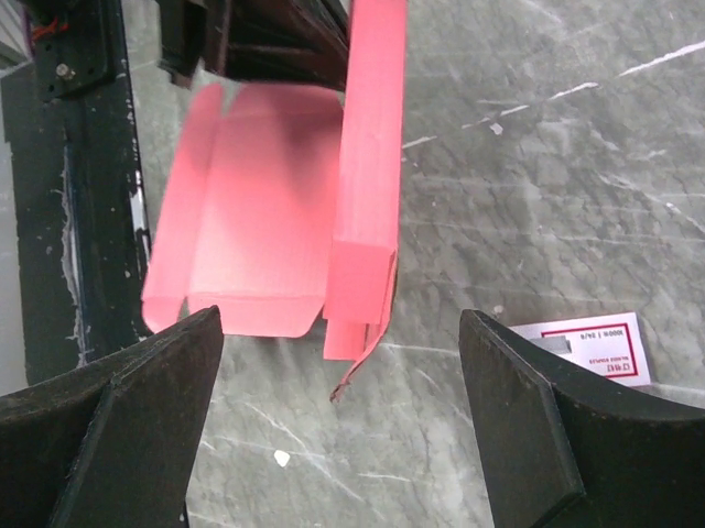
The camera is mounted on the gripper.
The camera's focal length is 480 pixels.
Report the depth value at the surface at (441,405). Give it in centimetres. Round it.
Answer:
28
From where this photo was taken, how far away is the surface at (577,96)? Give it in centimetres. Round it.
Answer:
28
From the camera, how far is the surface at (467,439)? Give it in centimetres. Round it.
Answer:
27
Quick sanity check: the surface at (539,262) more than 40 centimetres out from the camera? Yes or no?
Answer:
no
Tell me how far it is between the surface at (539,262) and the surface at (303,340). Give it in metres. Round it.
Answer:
0.15
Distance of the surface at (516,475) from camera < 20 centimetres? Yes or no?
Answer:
yes
